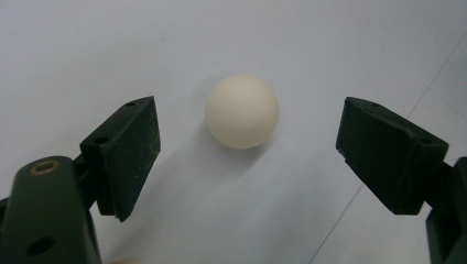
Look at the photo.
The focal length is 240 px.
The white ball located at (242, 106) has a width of 0.038 m.
